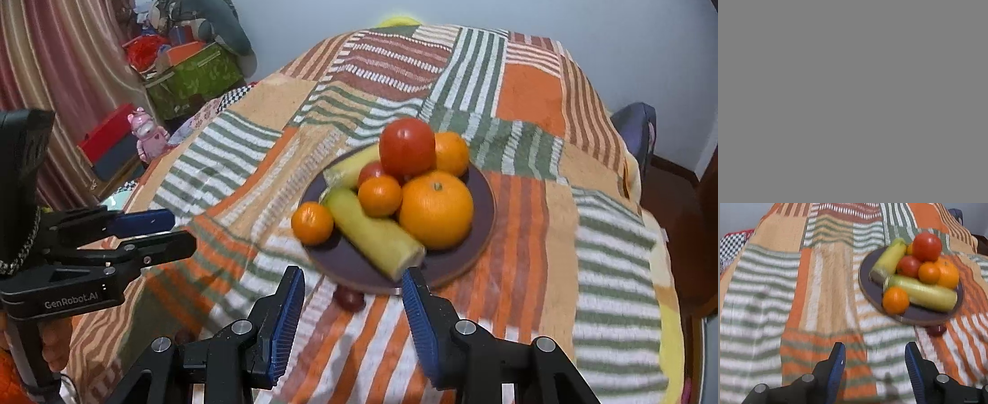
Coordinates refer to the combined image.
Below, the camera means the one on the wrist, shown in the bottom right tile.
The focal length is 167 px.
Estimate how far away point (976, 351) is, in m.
0.21
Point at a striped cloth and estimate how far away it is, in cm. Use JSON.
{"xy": [767, 297], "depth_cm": 22.5}
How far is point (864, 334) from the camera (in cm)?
22.4
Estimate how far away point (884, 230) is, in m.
0.38
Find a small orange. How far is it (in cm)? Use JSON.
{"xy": [895, 300], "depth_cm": 21.9}
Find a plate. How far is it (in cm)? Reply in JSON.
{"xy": [866, 281], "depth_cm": 26.8}
